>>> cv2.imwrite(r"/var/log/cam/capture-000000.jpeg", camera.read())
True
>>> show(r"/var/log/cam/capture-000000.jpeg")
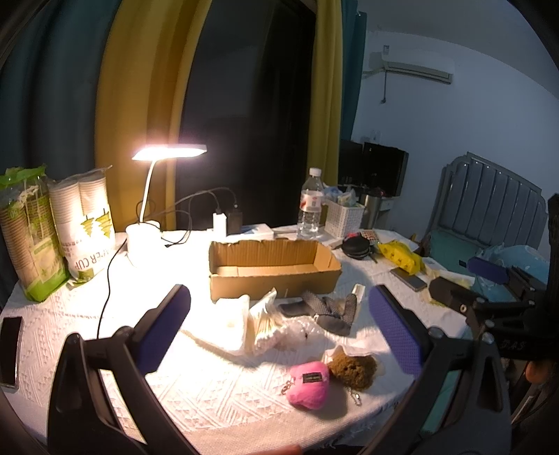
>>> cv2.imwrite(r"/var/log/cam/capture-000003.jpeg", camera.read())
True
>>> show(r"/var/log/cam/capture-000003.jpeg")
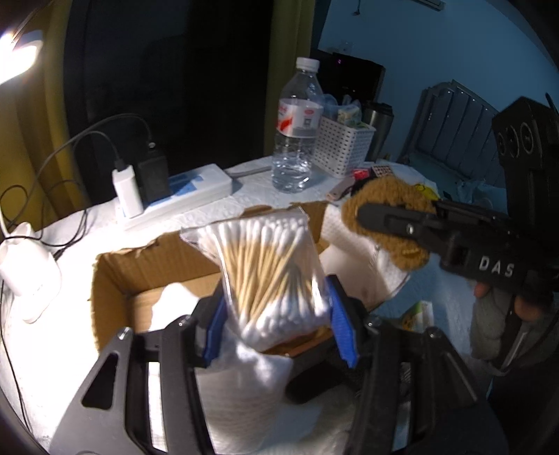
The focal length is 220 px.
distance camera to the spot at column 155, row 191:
257 mm
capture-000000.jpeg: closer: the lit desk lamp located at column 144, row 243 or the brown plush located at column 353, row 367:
the brown plush
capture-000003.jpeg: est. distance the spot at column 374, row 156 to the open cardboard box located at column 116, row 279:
562 mm
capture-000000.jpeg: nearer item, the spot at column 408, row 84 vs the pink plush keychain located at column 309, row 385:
the pink plush keychain located at column 309, row 385
